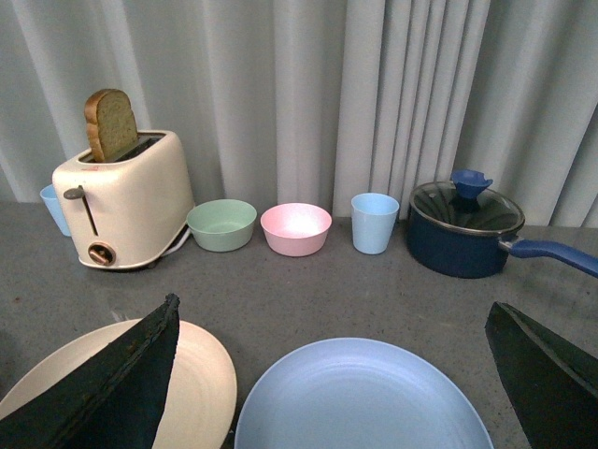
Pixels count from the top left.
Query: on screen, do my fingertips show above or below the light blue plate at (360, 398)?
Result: above
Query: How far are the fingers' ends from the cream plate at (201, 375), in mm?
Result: 344 mm
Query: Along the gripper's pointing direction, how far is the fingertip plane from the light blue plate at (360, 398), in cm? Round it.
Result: 17 cm
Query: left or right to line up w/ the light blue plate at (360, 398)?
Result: right
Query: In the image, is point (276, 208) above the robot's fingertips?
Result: yes
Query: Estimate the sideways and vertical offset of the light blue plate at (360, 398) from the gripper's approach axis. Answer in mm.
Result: 55 mm right, 274 mm down
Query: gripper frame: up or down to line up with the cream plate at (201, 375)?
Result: down
